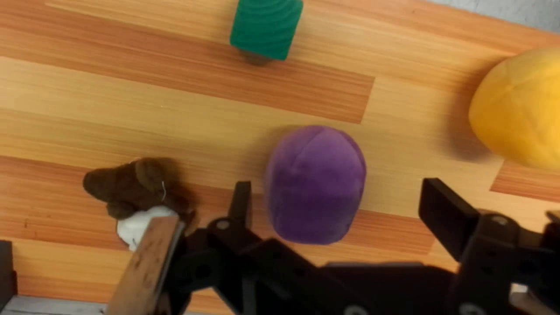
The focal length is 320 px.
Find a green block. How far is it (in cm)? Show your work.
Position in the image: (266, 28)
Opposite edges: (234, 15), (294, 32)
Size in the image = √((294 − 234)² + (32 − 15)²) = 62 px
True size ≈ 3.0 cm
Depth = focal length × true size / size in the image = 320 × 3.0 / 62 = 15.5 cm
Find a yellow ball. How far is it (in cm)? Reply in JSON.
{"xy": [520, 109], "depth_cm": 17.1}
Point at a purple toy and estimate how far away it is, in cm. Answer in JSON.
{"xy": [315, 186], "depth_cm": 17.3}
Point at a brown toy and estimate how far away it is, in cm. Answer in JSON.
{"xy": [131, 187], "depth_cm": 19.1}
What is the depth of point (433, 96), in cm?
21.2
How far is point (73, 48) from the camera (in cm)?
18.3
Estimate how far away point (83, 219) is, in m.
0.22
